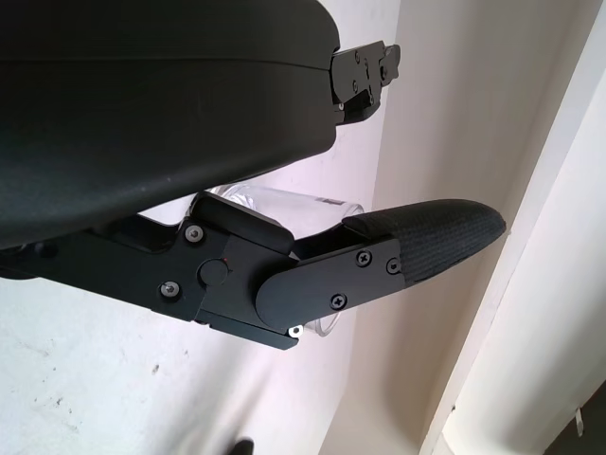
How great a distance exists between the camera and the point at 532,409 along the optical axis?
2.488 ft

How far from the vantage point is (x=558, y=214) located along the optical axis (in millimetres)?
555

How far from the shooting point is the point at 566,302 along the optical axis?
621 millimetres

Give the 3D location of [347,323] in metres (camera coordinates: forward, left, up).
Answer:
(0.759, -0.091, -0.200)

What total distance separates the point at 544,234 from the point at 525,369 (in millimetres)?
301

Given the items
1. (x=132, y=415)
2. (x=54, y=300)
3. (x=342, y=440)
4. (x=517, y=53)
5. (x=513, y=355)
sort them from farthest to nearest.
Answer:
(x=342, y=440) → (x=513, y=355) → (x=517, y=53) → (x=132, y=415) → (x=54, y=300)

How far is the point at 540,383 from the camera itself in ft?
2.36

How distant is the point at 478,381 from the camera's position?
2.483 feet

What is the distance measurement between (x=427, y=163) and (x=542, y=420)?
0.61 metres

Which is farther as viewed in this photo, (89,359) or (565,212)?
(565,212)

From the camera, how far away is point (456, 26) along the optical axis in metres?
0.49

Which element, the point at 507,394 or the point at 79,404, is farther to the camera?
the point at 507,394

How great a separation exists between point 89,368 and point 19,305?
0.189 feet

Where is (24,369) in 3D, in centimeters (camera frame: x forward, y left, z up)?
(16.1, 12.2, -6.3)

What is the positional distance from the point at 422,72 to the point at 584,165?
0.26m

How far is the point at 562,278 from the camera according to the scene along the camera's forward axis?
0.60 meters

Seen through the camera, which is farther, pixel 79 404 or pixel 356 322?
pixel 356 322

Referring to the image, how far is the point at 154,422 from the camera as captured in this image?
256 millimetres

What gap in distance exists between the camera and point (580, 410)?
2.350ft

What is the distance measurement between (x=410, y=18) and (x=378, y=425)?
3.037 ft

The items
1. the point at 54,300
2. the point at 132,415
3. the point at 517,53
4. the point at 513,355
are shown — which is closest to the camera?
the point at 54,300

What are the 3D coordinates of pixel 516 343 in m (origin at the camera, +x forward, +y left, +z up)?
(0.689, -0.400, -0.221)

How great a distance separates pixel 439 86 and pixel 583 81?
0.616 ft
